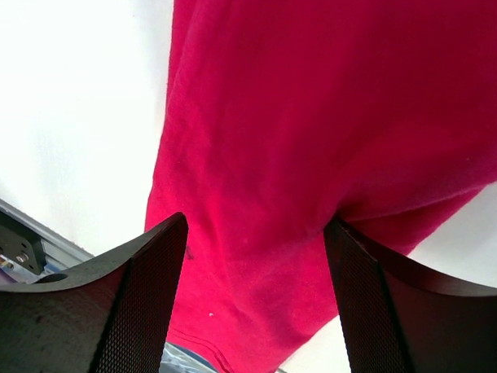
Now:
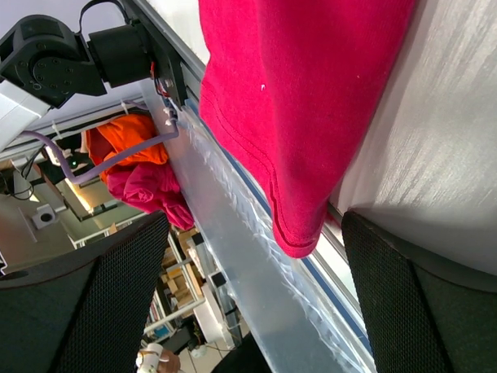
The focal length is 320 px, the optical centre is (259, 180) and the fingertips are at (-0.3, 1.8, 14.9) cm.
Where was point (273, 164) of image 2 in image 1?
[216, 346]
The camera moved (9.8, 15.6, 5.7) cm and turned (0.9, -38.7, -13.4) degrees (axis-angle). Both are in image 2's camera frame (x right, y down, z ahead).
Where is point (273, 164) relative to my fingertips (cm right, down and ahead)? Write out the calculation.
Same point in image 1: (216, 346)
Lens distortion: small
With the camera's turn undone = (216, 346) rotated by (-0.9, 38.7, 13.4) degrees = (403, 382)
Shift in y = 382 - 164 = 218 px
Pixels from centre = 382 - 180 = 202 px
Depth = (focal length * move down - pixels from centre * move ahead) / shift = (320 * 15.6 - 202 * 5.7) / 218 = (4992 - 1151.4) / 218 = 3840.6 / 218 = 17.6 cm
Right of the camera = (x - centre x) * depth / focal length = (273 - 259) * 17.6 / 320 = 0.8 cm
Down from the camera = (y - centre y) * depth / focal length = (164 - 180) * 17.6 / 320 = -0.9 cm
Offset = (right, down, depth) - fingertips = (0.8, -0.9, 17.6) - (-0.3, 1.8, 14.9) = (1.1, -2.7, 2.7) cm
Is that point where the fingertips would close? no
